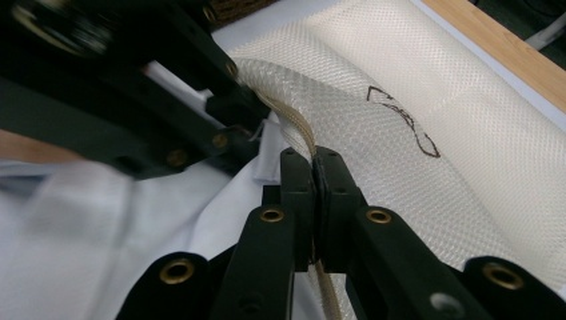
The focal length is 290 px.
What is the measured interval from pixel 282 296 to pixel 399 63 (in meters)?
0.276

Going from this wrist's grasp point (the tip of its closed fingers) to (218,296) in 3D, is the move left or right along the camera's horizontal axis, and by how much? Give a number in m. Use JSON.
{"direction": "left", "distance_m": 0.020}

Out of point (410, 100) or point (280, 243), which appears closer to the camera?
point (280, 243)

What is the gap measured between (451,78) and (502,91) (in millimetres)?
47

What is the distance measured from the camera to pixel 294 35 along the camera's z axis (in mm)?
263

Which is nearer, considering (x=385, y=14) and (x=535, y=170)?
(x=535, y=170)

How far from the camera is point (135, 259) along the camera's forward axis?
193 mm

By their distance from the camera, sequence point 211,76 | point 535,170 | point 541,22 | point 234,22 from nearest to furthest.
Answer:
point 211,76 → point 535,170 → point 234,22 → point 541,22

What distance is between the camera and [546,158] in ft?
0.793

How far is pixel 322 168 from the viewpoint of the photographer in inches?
3.65

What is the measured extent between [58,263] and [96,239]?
0.086 ft

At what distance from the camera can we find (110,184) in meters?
0.206

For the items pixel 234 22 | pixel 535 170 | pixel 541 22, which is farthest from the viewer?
pixel 541 22

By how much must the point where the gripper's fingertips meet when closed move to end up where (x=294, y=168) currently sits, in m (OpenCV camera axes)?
(-0.005, -0.004, -0.017)

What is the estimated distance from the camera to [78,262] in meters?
0.187

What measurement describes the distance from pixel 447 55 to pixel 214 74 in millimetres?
256

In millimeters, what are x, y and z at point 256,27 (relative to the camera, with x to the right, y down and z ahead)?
(-25, -130, 284)

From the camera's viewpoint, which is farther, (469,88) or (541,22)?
(541,22)

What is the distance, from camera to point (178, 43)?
11.2cm

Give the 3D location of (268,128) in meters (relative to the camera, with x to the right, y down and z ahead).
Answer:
(-0.006, -0.015, 0.138)

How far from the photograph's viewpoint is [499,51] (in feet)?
1.048

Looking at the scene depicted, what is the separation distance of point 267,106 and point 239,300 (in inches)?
4.21

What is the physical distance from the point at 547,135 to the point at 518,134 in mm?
24

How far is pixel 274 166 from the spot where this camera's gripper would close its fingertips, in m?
0.016

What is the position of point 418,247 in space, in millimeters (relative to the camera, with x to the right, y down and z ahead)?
(29, 19, 61)

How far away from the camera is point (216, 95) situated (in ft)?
0.414

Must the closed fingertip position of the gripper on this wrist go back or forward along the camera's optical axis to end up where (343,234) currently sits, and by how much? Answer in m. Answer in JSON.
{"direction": "back", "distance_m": 0.033}
